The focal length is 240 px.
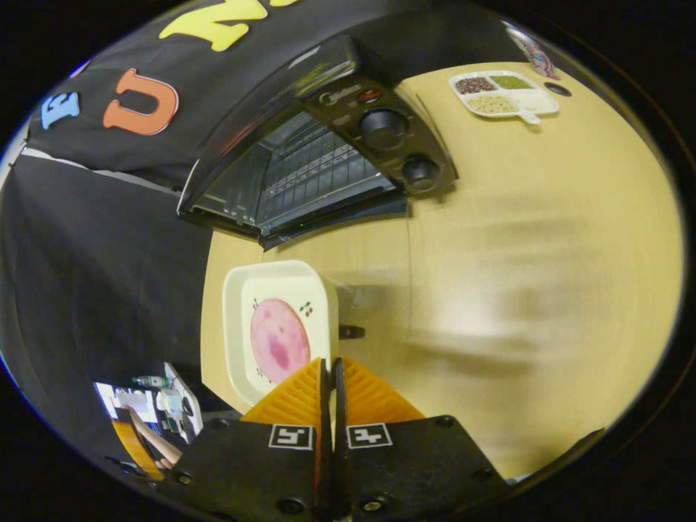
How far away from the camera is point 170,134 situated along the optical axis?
0.417 metres

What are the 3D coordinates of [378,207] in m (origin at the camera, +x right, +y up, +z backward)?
(0.038, 0.074, -0.283)

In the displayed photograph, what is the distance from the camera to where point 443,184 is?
0.758ft

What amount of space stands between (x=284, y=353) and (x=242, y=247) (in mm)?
491

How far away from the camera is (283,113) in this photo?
140mm

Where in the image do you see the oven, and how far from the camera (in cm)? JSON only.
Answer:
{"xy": [326, 145], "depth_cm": 34.9}

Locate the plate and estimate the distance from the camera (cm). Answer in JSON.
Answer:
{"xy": [255, 283], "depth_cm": 21.2}

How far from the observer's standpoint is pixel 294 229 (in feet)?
1.245

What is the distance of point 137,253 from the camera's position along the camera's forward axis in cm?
75.1

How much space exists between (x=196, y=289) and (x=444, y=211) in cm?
122.5

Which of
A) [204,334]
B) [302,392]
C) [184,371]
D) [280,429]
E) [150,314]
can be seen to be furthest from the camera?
[184,371]

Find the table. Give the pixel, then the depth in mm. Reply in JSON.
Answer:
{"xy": [518, 241], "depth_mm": 198}

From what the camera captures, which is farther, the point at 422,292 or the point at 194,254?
the point at 194,254

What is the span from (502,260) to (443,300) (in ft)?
0.270

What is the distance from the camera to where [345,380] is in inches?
4.28

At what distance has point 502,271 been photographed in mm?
204

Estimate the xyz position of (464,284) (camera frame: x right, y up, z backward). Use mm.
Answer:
(124, -27, -228)

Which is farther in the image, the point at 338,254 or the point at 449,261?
the point at 338,254

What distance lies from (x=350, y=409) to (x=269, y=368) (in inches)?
5.13

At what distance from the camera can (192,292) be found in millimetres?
1029
